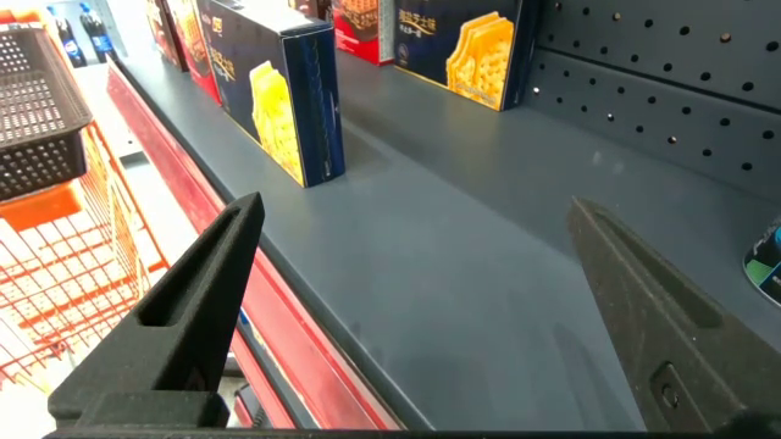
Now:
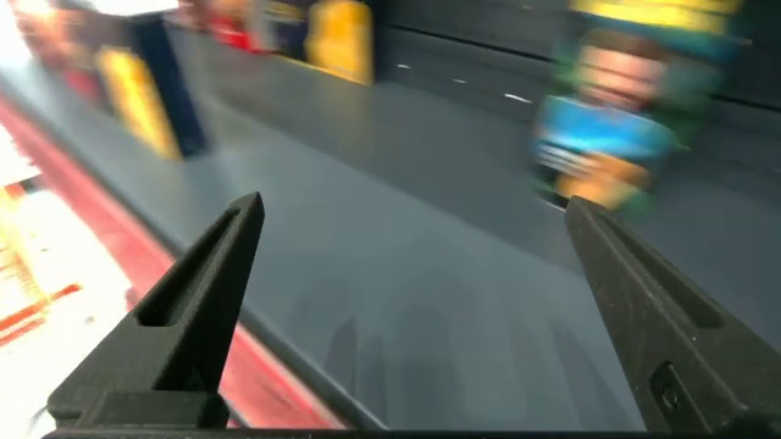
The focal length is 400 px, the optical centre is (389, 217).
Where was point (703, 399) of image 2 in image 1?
on the gripper
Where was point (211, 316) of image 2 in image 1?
on the gripper
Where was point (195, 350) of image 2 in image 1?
on the gripper
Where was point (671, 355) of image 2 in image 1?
on the gripper
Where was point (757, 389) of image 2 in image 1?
on the gripper
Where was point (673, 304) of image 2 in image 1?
on the gripper
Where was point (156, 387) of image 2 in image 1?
on the gripper
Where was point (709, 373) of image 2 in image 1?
on the gripper
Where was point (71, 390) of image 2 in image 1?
on the gripper
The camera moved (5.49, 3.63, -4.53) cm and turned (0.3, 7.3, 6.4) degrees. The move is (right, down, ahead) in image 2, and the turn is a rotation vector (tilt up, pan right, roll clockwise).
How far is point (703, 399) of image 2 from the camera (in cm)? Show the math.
Match in image 1: it moves with the camera, so can't triangulate
Depth by eye ≈ 6.8 cm
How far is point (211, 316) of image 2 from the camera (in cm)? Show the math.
Match in image 1: it moves with the camera, so can't triangulate
Depth by eye ≈ 8.5 cm
